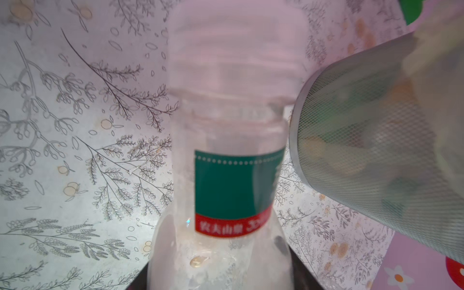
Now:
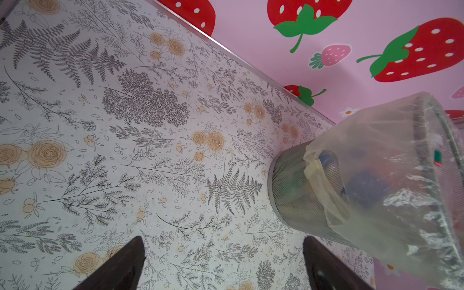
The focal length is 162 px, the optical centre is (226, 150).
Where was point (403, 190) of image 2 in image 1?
out of view
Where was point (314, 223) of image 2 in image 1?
[364, 179]
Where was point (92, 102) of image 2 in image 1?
out of view
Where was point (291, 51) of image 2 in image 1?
out of view
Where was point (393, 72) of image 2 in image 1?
out of view
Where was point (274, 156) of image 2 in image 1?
[321, 67]
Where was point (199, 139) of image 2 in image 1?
out of view
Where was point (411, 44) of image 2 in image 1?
out of view
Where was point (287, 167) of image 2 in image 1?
[349, 72]
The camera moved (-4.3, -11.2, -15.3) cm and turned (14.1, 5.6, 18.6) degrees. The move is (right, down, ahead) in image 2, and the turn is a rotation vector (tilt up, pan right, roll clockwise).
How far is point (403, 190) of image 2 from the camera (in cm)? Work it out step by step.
Same point in image 1: out of view, so can't triangulate
Depth ≈ 17.8 cm
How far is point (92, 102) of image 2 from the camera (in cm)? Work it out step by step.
Same point in image 1: out of view, so can't triangulate
Depth ≈ 27.4 cm
